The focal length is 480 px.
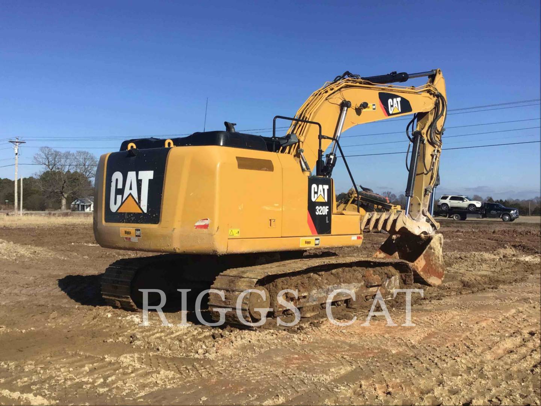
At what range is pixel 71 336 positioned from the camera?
605 cm

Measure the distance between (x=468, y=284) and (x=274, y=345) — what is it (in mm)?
6180

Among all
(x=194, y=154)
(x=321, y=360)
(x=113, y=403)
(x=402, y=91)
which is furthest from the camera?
(x=402, y=91)

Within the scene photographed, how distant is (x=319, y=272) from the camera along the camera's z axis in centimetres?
700

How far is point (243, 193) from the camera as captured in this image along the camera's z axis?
19.7 feet

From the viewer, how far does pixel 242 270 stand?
244 inches

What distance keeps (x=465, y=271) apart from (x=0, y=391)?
10.5 metres

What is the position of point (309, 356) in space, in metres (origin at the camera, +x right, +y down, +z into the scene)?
(0.41, 1.64, 5.10)

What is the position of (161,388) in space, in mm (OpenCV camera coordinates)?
(-968, 1654, 4266)

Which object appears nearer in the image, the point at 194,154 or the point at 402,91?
the point at 194,154

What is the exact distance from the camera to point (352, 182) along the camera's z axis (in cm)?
741

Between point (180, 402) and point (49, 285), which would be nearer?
point (180, 402)

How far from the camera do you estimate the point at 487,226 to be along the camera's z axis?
95.2 ft

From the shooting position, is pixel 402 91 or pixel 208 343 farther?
pixel 402 91

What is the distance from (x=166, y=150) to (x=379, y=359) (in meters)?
3.57

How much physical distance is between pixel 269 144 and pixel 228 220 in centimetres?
165

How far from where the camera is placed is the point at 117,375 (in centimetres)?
459

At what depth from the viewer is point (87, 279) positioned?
9977mm

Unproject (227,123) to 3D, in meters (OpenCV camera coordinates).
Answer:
(-0.61, -1.12, 6.81)

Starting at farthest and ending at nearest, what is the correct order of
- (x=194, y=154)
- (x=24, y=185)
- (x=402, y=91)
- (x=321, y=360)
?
1. (x=24, y=185)
2. (x=402, y=91)
3. (x=194, y=154)
4. (x=321, y=360)

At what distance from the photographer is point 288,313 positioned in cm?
677

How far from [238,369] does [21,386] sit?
6.43 feet

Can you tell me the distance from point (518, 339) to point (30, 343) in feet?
19.8
